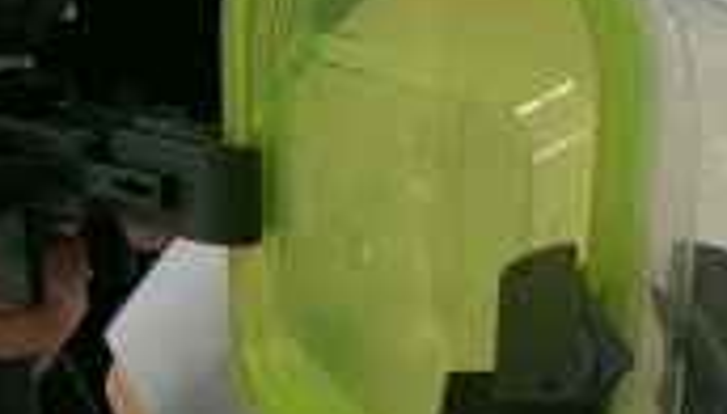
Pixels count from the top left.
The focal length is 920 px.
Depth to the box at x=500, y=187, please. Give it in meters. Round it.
Approximately 0.17 meters.

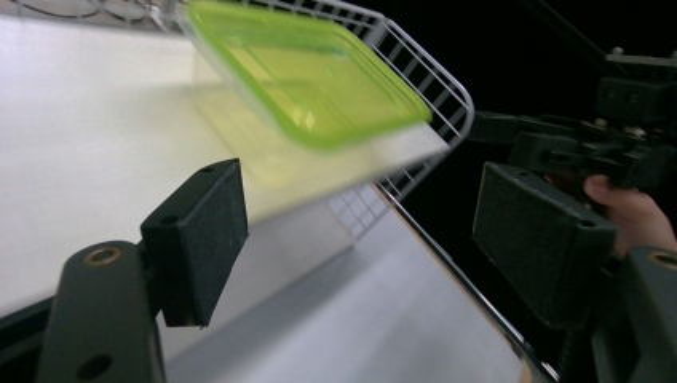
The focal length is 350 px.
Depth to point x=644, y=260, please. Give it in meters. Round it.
Approximately 0.06 meters.

